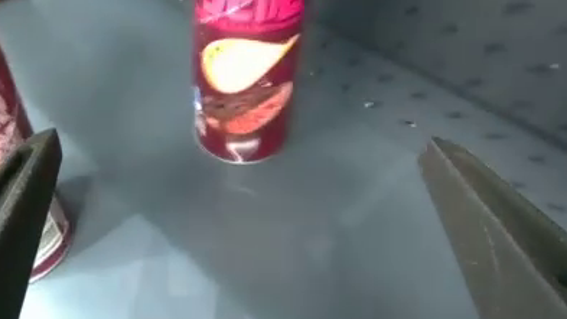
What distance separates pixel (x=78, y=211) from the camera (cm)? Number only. 29.6
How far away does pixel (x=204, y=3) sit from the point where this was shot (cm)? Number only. 24.2
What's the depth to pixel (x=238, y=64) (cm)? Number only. 26.6
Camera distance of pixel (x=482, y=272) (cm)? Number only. 10.2
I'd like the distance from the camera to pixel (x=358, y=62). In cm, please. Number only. 33.5
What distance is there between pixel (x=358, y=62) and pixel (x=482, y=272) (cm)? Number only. 24.9
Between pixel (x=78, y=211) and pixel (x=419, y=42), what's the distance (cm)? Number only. 24.1
